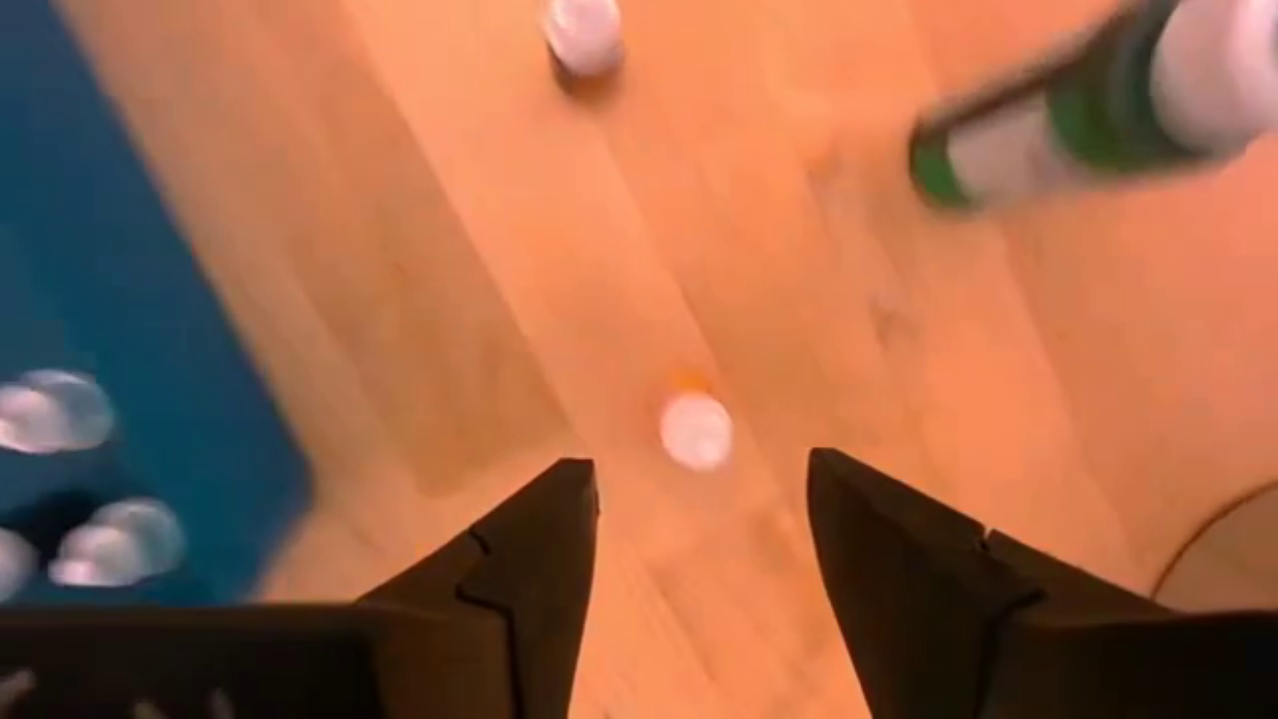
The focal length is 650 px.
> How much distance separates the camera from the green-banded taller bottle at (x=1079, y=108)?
Roughly 12.3 centimeters.
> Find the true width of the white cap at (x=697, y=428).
Roughly 1.7 centimeters.
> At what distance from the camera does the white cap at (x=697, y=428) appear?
Roughly 14.8 centimeters.
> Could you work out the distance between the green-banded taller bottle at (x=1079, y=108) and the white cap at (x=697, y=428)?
Roughly 9.9 centimeters.
